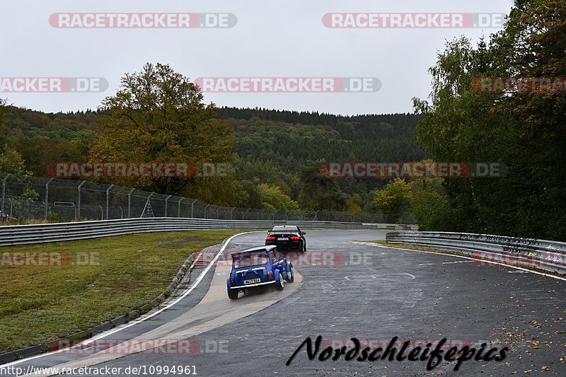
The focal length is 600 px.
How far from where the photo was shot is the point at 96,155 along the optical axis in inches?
2202

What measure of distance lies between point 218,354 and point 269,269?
764 centimetres

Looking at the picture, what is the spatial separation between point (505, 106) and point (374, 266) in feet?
36.6

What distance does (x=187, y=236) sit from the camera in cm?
4050

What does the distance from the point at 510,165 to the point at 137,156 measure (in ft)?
110

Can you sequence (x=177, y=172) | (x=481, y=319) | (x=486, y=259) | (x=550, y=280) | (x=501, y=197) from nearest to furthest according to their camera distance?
(x=481, y=319), (x=550, y=280), (x=486, y=259), (x=501, y=197), (x=177, y=172)

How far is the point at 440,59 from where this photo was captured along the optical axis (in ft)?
166

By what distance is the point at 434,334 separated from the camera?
410 inches

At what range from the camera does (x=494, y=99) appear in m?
36.5

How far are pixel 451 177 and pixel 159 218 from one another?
71.8ft

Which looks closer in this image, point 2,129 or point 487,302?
point 487,302

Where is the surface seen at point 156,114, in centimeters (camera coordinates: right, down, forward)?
(-1208, -700, 5691)

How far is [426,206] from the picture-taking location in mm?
46812

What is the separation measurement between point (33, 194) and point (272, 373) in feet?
86.0

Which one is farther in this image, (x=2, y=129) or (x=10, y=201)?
(x=2, y=129)

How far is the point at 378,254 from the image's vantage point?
2855cm

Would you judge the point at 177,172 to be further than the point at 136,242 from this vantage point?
Yes

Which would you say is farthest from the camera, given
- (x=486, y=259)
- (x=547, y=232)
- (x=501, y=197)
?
(x=501, y=197)

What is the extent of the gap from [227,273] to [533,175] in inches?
750

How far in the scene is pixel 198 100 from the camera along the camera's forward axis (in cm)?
5834

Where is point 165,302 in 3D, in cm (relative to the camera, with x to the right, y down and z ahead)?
(-321, 310, 1628)

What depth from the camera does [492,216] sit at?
120 feet

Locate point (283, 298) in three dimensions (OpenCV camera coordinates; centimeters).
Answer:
(1, 291, 1574)
